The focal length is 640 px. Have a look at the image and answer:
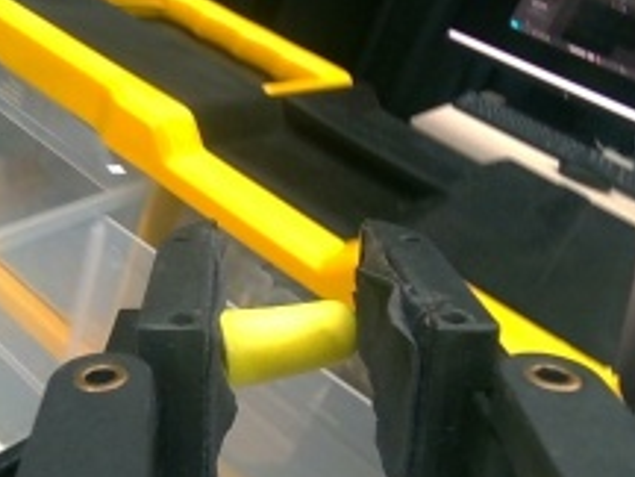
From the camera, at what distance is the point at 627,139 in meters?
1.592

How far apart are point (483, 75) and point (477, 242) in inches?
70.36

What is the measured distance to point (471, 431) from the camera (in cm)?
7.9

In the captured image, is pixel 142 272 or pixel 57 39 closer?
pixel 142 272

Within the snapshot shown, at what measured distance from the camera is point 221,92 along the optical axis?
20.8 centimetres

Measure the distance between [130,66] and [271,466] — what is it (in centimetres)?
13.0

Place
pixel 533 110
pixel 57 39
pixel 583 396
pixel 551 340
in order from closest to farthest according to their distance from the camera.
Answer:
pixel 583 396
pixel 551 340
pixel 57 39
pixel 533 110

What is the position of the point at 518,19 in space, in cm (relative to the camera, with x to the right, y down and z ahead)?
(45.8, -50.6, 153.4)

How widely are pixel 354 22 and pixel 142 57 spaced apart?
1.779m

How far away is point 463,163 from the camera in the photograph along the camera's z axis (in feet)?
0.817

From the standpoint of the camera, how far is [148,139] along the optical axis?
0.176 m

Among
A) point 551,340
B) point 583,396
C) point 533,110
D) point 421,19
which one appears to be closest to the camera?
point 583,396

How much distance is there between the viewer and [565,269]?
0.194 meters

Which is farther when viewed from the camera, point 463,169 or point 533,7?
point 533,7

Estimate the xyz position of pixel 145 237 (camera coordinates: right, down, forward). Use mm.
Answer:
(-52, 0, 187)

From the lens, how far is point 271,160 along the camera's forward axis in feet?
0.645

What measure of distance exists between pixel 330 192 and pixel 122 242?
2.49 inches

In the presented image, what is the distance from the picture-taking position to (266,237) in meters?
0.165

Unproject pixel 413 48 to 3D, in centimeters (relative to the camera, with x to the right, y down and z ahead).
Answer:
(28.4, -57.7, 198.7)

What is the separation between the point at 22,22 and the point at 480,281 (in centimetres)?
16.2

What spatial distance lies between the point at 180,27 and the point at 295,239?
0.196m

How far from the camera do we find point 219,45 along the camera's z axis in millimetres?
309

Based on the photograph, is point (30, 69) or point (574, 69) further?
point (574, 69)
